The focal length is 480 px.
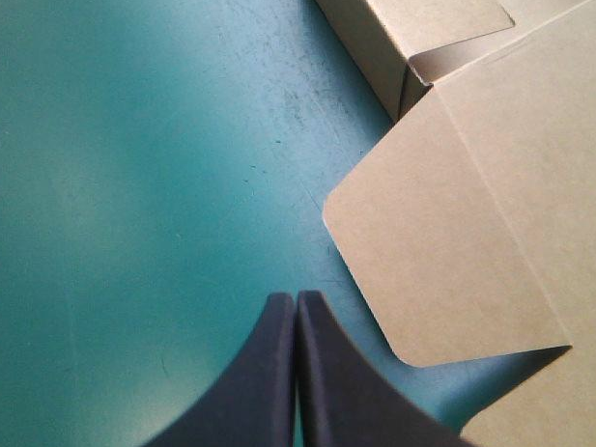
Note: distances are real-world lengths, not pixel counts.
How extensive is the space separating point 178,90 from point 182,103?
0.046 feet

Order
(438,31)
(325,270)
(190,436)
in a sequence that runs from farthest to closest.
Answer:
1. (325,270)
2. (438,31)
3. (190,436)

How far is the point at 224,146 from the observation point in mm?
401

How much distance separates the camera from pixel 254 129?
401 mm

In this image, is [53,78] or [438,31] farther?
[53,78]

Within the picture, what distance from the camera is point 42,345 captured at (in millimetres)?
385

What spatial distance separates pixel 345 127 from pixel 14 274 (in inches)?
11.88

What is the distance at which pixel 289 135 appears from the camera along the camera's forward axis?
0.40 meters

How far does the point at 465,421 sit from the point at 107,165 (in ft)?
1.12

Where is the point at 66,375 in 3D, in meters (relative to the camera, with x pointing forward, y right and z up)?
(0.378, -0.180, -0.117)

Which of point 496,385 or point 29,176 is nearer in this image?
point 496,385

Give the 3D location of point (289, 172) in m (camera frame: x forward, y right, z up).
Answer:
(0.389, -0.007, 0.042)

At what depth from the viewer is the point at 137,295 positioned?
383 millimetres

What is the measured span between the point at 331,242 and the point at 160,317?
146 mm

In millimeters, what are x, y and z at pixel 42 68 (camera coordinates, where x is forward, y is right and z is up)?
(445, -240, 147)

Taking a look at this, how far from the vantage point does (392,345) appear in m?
0.34

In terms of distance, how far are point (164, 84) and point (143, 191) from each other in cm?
10.1

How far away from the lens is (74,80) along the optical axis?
437 mm

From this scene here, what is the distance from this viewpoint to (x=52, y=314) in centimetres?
39.0

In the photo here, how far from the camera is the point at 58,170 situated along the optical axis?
0.42 meters

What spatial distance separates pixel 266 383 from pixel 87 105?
0.42 metres

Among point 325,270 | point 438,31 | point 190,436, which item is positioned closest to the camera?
point 190,436
